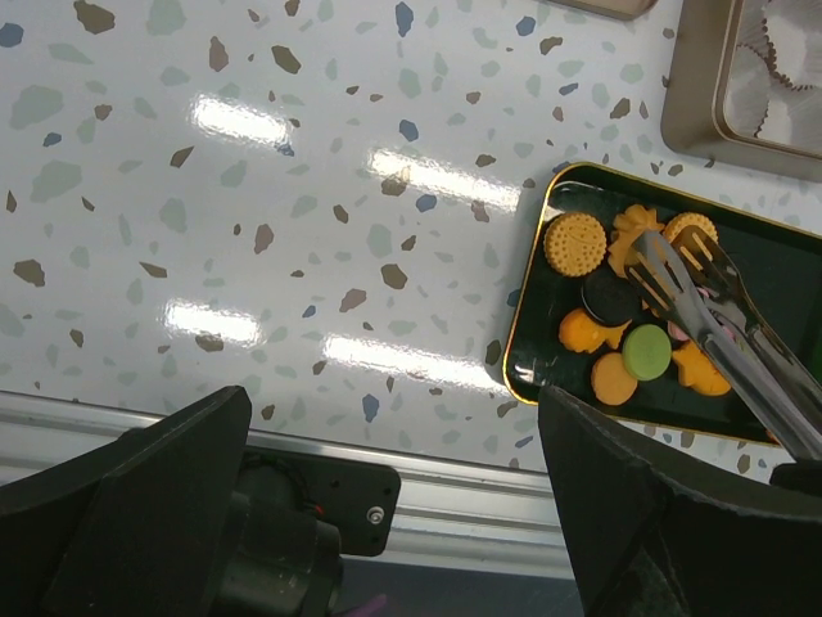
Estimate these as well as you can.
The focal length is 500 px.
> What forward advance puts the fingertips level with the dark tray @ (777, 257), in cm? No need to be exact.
24
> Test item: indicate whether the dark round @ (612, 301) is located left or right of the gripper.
right
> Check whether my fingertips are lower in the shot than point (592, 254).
yes
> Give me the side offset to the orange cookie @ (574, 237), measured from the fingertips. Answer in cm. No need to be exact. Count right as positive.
12
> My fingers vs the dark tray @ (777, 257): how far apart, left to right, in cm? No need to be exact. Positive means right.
32
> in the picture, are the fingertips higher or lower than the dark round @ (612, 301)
lower
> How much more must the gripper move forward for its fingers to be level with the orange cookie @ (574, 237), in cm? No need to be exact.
21
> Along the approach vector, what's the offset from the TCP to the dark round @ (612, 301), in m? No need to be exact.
0.17
